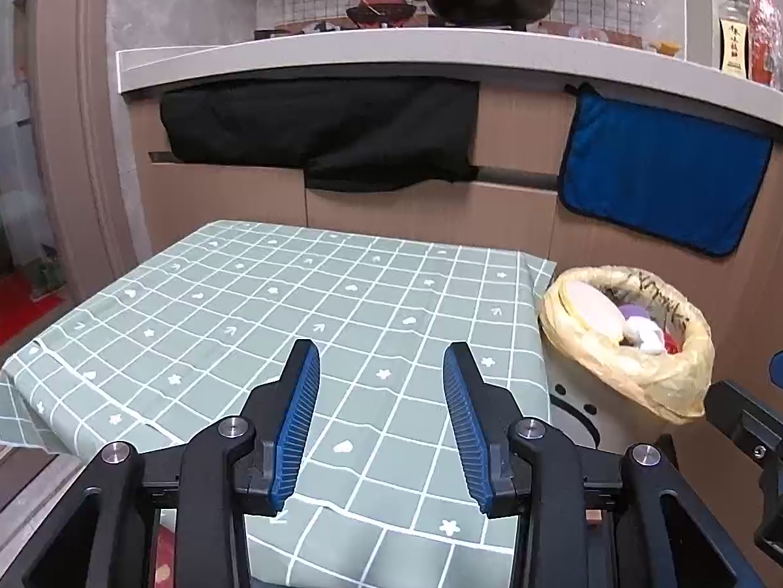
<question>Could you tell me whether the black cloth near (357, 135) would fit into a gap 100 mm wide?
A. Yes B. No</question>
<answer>B</answer>
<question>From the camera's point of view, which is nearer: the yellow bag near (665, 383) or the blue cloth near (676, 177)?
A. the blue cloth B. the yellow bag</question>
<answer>B</answer>
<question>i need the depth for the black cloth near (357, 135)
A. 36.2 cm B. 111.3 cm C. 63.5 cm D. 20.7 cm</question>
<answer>C</answer>
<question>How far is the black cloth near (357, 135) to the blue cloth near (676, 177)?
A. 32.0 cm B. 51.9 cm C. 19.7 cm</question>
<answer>B</answer>
